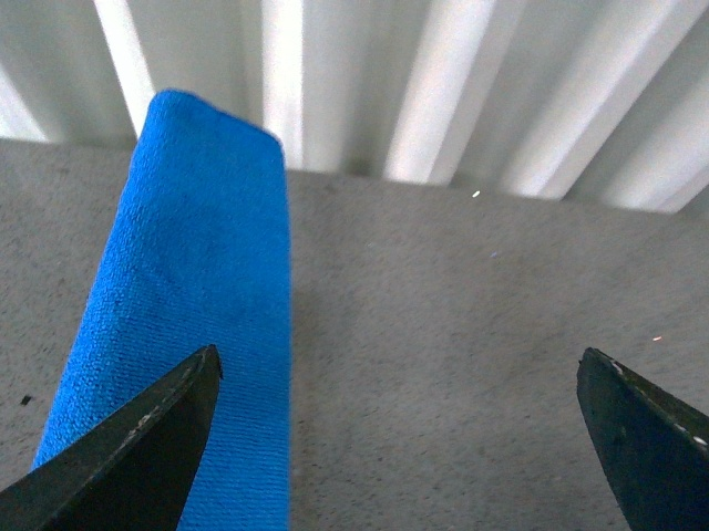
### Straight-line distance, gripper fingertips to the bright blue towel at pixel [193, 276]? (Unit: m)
0.159 metres

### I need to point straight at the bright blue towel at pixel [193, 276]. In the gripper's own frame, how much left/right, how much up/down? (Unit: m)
left 0.092 metres / down 0.047 metres

